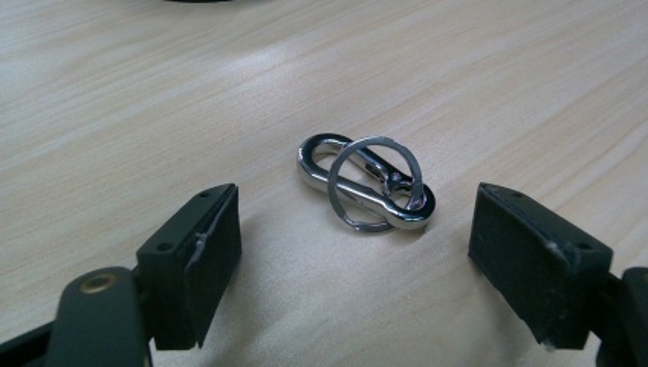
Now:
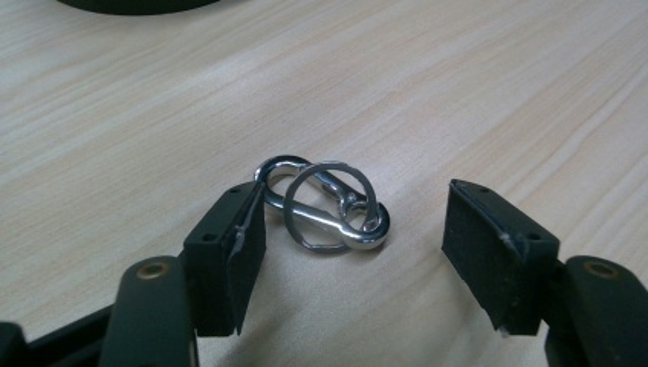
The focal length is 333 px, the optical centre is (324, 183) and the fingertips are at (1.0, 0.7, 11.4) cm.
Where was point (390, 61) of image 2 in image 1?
[436, 54]
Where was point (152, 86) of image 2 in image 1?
[202, 65]
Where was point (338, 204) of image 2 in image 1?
[382, 183]
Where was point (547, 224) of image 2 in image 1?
[603, 222]
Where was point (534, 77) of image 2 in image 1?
[587, 75]
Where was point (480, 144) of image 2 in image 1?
[529, 136]
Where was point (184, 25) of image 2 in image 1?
[235, 12]
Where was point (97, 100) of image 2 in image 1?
[151, 75]
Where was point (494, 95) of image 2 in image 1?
[544, 90]
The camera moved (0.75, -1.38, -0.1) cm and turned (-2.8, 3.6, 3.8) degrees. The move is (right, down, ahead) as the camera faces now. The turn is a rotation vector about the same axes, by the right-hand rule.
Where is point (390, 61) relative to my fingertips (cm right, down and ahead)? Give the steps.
In image 1: (436, 54)
Lens distortion: small
Without the rotation = (436, 54) rotated by (2.8, -3.6, -3.8) degrees = (406, 31)
Disparity in y = 31 - 61 = -30 px
Pixels from centre = 31 - 183 = -152 px
Depth = (focal length * move down - pixels from centre * move ahead) / disparity = (333 * (-1.38) - (-152) * (-0.1)) / (-30) = (-459.54 - 15.2) / (-30) = -474.74 / (-30) = 15.8 cm
Right of the camera = (x - centre x) * depth / focal length = (390 - 324) * 15.8 / 333 = 3.1 cm
Down from the camera = (y - centre y) * depth / focal length = (61 - 183) * 15.8 / 333 = -5.8 cm
From the fingertips = (right, down, depth) - fingertips = (3.1, -5.8, 15.8) - (1.0, 0.7, 11.4) = (2.1, -6.5, 4.4) cm
Is that point where the fingertips would close? no
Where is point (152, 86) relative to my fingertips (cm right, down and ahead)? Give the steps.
In image 1: (202, 65)
Lens distortion: small
Without the rotation = (202, 65) rotated by (2.8, -3.6, -3.8) degrees = (167, 52)
Disparity in y = 52 - 86 = -34 px
Pixels from centre = 52 - 183 = -131 px
Depth = (focal length * move down - pixels from centre * move ahead) / disparity = (333 * (-1.38) - (-131) * (-0.1)) / (-34) = (-459.54 - 13.1) / (-34) = -472.64 / (-34) = 13.9 cm
Right of the camera = (x - centre x) * depth / focal length = (152 - 324) * 13.9 / 333 = -7.2 cm
Down from the camera = (y - centre y) * depth / focal length = (86 - 183) * 13.9 / 333 = -4.0 cm
From the fingertips = (right, down, depth) - fingertips = (-7.2, -4.0, 13.9) - (1.0, 0.7, 11.4) = (-8.2, -4.7, 2.5) cm
Is that point where the fingertips would close? no
